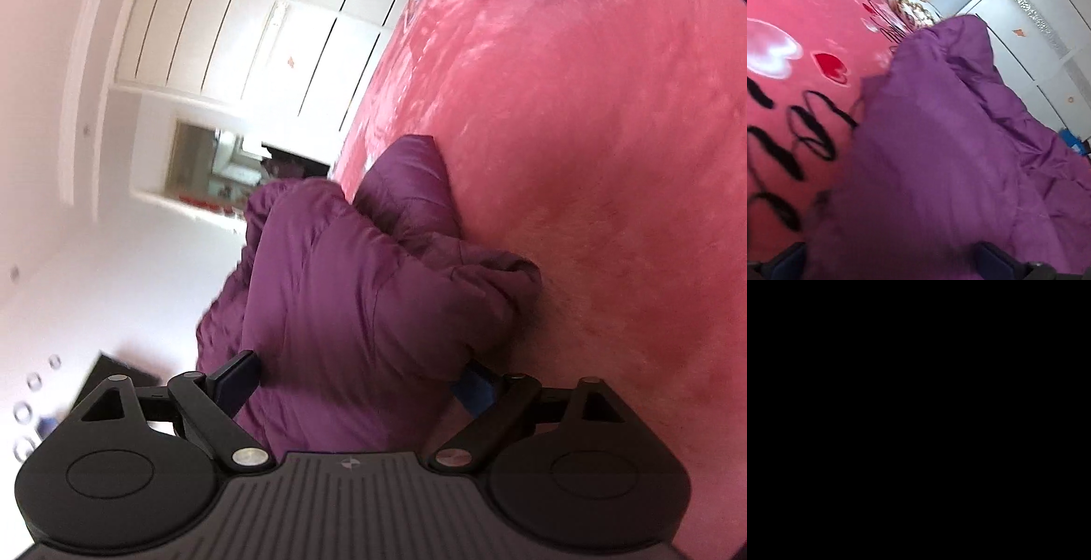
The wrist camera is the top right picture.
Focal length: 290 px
The distance between the lens and the spot at (747, 105) is 17.2 cm.
The distance between the lens and the spot at (1028, 44) is 208.2 cm.
The distance between the lens and the spot at (1063, 17) is 194.6 cm.
The distance between the lens and the spot at (925, 18) is 82.7 cm.
The distance between the lens and the patterned pillow seen at (914, 9) is 81.0 cm.
The distance between the lens and the spot at (817, 260) is 12.0 cm.
The spot at (769, 2) sits 28.3 cm from the camera.
In camera coordinates, the spot at (911, 20) has a depth of 81.6 cm.
